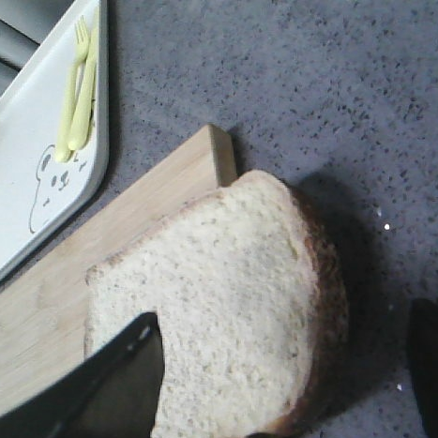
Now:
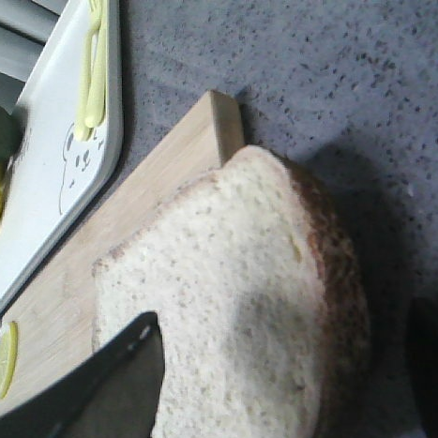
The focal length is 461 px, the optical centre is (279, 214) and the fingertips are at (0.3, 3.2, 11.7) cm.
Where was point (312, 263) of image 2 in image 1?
[308, 259]
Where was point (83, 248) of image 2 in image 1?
[64, 261]
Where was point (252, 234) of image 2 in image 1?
[255, 239]
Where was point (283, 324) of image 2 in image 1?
[281, 307]
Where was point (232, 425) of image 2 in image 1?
[232, 392]
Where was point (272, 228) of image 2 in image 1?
[273, 234]
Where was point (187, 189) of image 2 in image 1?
[193, 204]
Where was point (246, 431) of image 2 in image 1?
[245, 395]
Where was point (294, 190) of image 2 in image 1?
[294, 205]
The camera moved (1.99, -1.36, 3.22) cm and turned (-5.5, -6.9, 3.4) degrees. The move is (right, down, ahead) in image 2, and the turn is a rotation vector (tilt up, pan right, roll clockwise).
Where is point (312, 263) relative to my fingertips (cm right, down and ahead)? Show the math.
Match in image 1: (308, 259)
Lens distortion: small
With the camera's turn undone = (308, 259) rotated by (5.5, 6.9, -3.4) degrees = (366, 211)
Shift in x = 366 - 312 = 54 px
Pixels from centre = 366 - 279 = 87 px
Depth = (focal length · move right - pixels from centre · move ahead) / shift = (461 · 1.99 - 87 · 3.22) / 54 = (917.39 - 280.14) / 54 = 637.25 / 54 = 11.8 cm
Right of the camera = (x - centre x) · depth / focal length = (312 - 279) · 11.8 / 461 = 0.8 cm
Down from the camera = (y - centre y) · depth / focal length = (263 - 214) · 11.8 / 461 = 1.3 cm
From the fingertips = (right, down, depth) - fingertips = (0.8, 1.3, 11.8) - (0.3, 3.2, 11.7) = (0.5, -1.9, 0.1) cm
Between the fingers? maybe
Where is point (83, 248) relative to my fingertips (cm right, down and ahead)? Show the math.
Match in image 1: (64, 261)
Lens distortion: small
With the camera's turn undone = (64, 261) rotated by (5.5, 6.9, -3.4) degrees = (131, 226)
Shift in x = 131 - 83 = 48 px
Pixels from centre = 131 - 279 = -148 px
Depth = (focal length · move right - pixels from centre · move ahead) / shift = (461 · 1.99 - (-148) · 3.22) / 48 = (917.39 - (-476.56)) / 48 = 1393.95 / 48 = 29.0 cm
Right of the camera = (x - centre x) · depth / focal length = (83 - 279) · 29.0 / 461 = -12.3 cm
Down from the camera = (y - centre y) · depth / focal length = (248 - 214) · 29.0 / 461 = 2.1 cm
From the fingertips = (right, down, depth) - fingertips = (-12.3, 2.1, 29.0) - (0.3, 3.2, 11.7) = (-12.6, -1.1, 17.3) cm
Between the fingers? no
